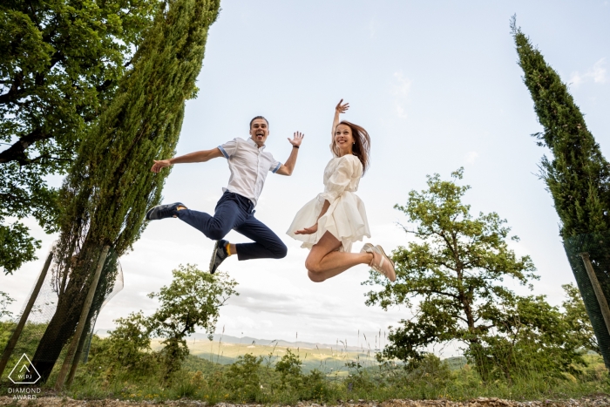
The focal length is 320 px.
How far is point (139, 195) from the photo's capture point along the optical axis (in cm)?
529

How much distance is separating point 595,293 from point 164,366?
933 cm

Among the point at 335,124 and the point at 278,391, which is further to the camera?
the point at 278,391

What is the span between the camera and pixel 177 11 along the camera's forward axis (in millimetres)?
6066

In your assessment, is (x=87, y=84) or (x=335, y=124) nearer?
(x=335, y=124)

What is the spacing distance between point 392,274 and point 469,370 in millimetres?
5474

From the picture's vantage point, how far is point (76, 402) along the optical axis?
10.7 feet

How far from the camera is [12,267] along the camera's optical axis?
8.42 m

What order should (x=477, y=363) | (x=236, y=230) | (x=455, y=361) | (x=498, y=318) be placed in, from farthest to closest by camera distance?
(x=498, y=318) > (x=477, y=363) > (x=455, y=361) > (x=236, y=230)

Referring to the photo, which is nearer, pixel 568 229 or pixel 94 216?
pixel 94 216

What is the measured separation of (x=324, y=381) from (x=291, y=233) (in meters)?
2.96

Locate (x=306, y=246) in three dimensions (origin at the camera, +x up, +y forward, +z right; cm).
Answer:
(-41, 313, 1)

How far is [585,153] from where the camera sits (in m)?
6.41

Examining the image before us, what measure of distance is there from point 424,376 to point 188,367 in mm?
6876

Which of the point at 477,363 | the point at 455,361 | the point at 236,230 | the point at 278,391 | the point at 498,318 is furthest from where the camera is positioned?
the point at 498,318

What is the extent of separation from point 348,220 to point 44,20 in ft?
27.8

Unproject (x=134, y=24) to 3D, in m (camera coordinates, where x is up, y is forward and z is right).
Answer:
(4.64, 8.41, -4.43)

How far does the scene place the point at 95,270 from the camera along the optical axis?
14.5 feet

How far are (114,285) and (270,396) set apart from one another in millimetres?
2603

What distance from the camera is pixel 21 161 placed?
8273 mm

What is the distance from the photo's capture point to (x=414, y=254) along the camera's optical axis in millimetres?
10023

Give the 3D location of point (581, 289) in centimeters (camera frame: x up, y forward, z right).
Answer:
(-130, 488, 418)

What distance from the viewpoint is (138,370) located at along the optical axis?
31.4 feet
